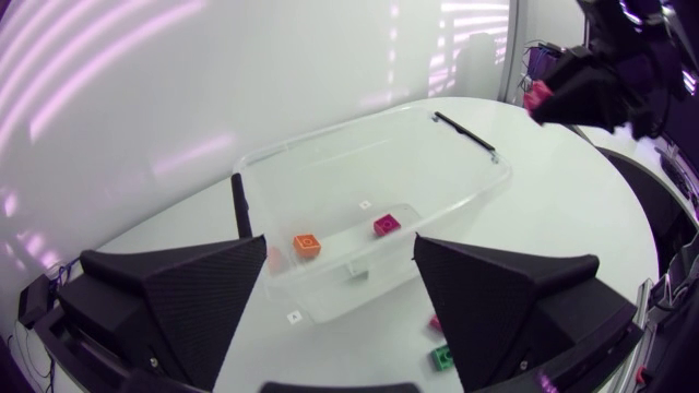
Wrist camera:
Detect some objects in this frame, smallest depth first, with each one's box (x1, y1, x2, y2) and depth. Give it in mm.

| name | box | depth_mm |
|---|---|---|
| green toy brick | [431, 345, 454, 371] | 217 |
| orange toy brick | [293, 234, 321, 258] | 358 |
| clear plastic container | [235, 108, 510, 322] | 368 |

